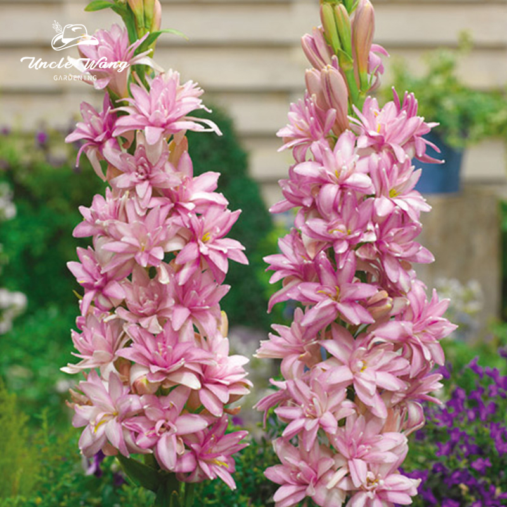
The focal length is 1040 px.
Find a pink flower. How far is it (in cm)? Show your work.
Pixel: (163, 108)
Endpoints: (118, 118), (203, 104)
Apparent size = √((203 - 118)² + (118 - 104)²) = 86 px
Actual size ≈ 5.1 cm
Depth = focal length × actual size / apparent size = 1040 × 5.1 / 86 = 61.7 cm
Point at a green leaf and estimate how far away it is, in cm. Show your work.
Pixel: (156, 37)
Endpoints: (135, 51), (182, 32)
Apparent size = √((182 - 135)² + (51 - 32)²) = 51 px
Actual size ≈ 3.0 cm
Depth = focal length × actual size / apparent size = 1040 × 3.0 / 51 = 61.2 cm
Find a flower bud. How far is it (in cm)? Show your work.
Pixel: (336, 96)
Endpoints: (329, 65), (343, 130)
Apparent size = √((343 - 329)² + (130 - 65)²) = 66 px
Actual size ≈ 3.9 cm
Depth = focal length × actual size / apparent size = 1040 × 3.9 / 66 = 61.5 cm
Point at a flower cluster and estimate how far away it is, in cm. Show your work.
Pixel: (154, 281)
Endpoints: (135, 41), (169, 471)
Apparent size = √((169 - 135)² + (471 - 41)²) = 431 px
Actual size ≈ 25.5 cm
Depth = focal length × actual size / apparent size = 1040 × 25.5 / 431 = 61.5 cm
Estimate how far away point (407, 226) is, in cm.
61.5
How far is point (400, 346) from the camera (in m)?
0.636
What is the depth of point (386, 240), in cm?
60.9
